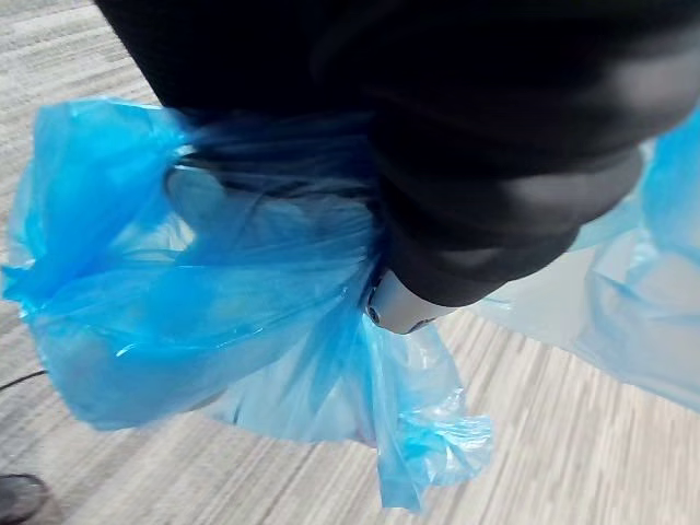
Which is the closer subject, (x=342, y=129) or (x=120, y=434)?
(x=342, y=129)

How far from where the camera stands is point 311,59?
0.197ft

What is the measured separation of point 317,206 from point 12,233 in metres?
0.106

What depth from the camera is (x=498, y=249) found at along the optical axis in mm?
64

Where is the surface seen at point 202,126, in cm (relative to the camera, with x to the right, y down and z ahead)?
(-4.0, -3.8, 8.5)

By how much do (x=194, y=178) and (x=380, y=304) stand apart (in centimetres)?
6.4

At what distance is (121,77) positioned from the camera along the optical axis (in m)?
0.606

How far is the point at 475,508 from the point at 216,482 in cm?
68.4

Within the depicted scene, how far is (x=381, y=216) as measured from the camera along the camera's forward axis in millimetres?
85

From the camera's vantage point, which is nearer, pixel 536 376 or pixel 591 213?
pixel 591 213

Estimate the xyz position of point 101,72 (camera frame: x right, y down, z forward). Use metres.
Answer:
(-0.459, -0.358, 0.587)

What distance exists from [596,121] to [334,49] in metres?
0.042

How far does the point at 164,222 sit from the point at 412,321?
8.3 centimetres

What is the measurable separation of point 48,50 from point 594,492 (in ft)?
6.389

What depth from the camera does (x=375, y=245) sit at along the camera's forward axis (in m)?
0.092

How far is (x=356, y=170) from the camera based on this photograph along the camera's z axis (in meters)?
0.084

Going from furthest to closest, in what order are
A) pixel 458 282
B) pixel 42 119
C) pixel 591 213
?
pixel 42 119 → pixel 458 282 → pixel 591 213

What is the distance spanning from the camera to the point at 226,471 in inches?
22.21

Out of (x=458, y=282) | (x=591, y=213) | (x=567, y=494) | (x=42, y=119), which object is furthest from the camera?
(x=567, y=494)

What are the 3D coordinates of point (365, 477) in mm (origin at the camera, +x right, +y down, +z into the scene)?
(16, 438, 712)

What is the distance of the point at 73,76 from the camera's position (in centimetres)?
56.1

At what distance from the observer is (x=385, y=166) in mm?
66

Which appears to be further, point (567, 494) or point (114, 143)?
point (567, 494)
